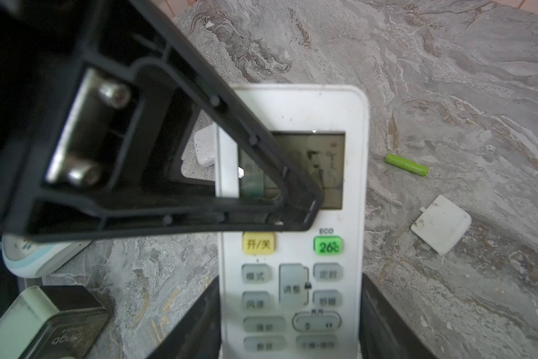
<question>Figure out the three-component gripper-frame offset to the white remote control. Report lengths in centimetres.</question>
<answer>0.1 to the right, then 1.7 up, then 0.8 back</answer>
<question>How far left or right of the fingertips is the green battery at (400, 162)? Report lengths in centimetres.</question>
<answer>12.6 to the right</answer>
<question>Robot, how far forward along the tool axis is the green battery at (400, 162) from your fingertips? Report lengths in centimetres. Digits only.</question>
<answer>14.8</answer>
